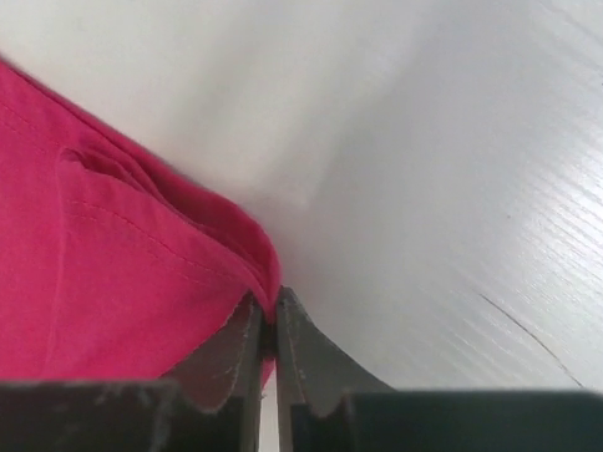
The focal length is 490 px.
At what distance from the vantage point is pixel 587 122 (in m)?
0.121

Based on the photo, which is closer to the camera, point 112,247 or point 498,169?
point 498,169

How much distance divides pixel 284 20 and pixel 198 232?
0.214 ft

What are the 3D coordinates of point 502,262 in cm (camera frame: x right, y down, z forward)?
(5.5, 1.0, 13.7)

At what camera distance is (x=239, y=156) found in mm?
151

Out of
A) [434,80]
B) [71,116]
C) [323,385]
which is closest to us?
[323,385]

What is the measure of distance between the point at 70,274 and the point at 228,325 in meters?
0.085

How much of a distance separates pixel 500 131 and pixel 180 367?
97 mm

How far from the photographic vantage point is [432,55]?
0.125 m

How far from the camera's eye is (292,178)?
14.8cm

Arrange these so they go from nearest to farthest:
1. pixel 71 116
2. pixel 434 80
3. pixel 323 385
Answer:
pixel 323 385 → pixel 434 80 → pixel 71 116

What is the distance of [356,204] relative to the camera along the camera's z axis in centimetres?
14.5

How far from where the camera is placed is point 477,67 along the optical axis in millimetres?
124

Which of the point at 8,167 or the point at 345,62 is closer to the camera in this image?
the point at 345,62

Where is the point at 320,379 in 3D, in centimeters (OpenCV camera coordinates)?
(0.3, 2.5, 7.9)

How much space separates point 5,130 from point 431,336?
0.511ft

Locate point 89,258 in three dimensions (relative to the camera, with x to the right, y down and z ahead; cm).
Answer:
(-7.3, 1.1, 16.2)

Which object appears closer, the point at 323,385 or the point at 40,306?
the point at 323,385

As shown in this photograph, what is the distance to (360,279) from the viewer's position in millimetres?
152

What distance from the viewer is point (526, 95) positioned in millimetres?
123

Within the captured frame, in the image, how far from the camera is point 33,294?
0.171m

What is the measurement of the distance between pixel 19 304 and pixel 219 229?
8.9 cm

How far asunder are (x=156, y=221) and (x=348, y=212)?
60 mm
